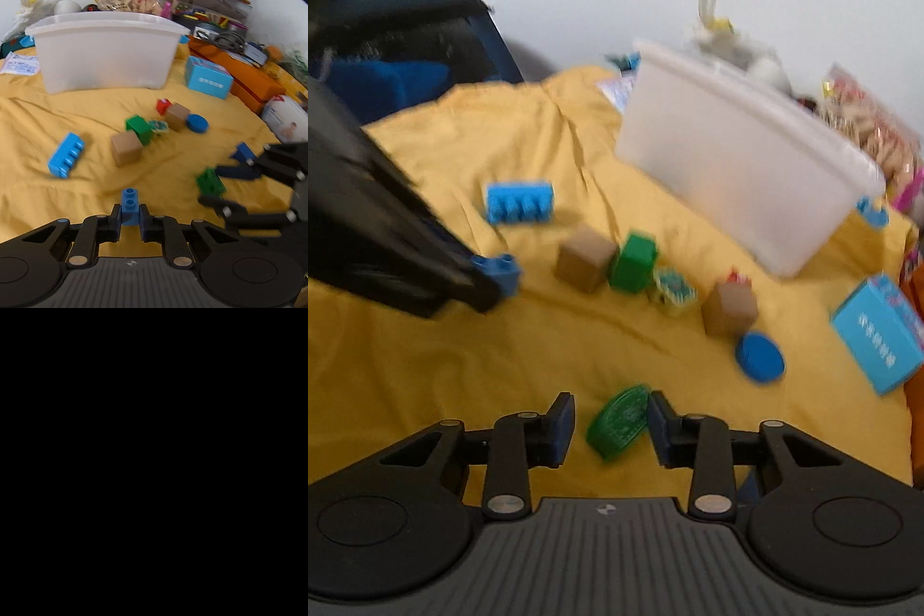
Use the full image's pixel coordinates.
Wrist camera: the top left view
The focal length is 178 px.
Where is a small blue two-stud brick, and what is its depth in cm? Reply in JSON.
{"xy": [129, 206], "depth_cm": 13.3}
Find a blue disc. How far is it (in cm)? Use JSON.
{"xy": [197, 123], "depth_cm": 26.1}
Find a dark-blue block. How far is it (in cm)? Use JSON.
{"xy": [242, 152], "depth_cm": 20.5}
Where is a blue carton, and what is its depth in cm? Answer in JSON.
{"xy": [208, 78], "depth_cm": 31.8}
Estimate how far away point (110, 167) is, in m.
0.20
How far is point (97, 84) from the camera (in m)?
0.29
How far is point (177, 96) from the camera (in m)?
0.32
